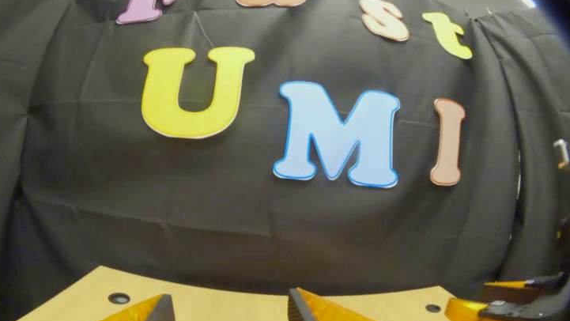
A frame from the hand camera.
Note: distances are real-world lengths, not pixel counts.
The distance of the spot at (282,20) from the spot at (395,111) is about 51.1 centimeters.
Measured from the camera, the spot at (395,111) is 76.2 centimeters away.
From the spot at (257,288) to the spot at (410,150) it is 69.3 centimeters.
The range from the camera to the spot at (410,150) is 76.1 centimeters.
